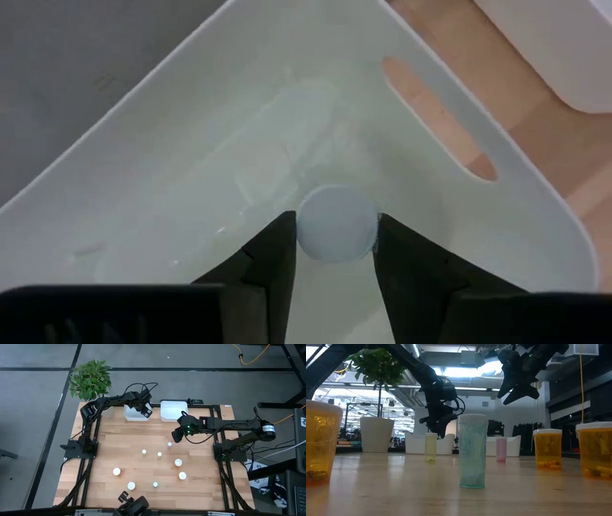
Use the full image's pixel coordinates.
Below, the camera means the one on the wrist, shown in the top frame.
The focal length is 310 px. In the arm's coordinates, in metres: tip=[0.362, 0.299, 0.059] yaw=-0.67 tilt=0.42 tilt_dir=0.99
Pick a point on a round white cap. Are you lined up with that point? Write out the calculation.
Round white cap: pixel (335, 222)
Spot straight below the gripper: (337, 229)
Offset right in the picture ≈ 0.000 m
Offset up in the picture ≈ 0.004 m
Picture right, in the arm's axes = (cos(yaw), sin(yaw)) = (cos(-0.67), sin(-0.67)) = (0.784, -0.621)
Picture up, in the arm's axes = (-sin(yaw), cos(yaw)) = (0.621, 0.784)
Move = offset right × picture right + offset up × picture up = 0.000 × (0.784, -0.621) + 0.004 × (0.621, 0.784) = (0.002, 0.003) m
Target = tip + move = (0.362, 0.299) + (0.002, 0.003) = (0.364, 0.302) m
Distance to move = √(0.002² + 0.003²) = 0.004 m
Lined up (within 0.02 m)? 0.004 < 0.02, so yes
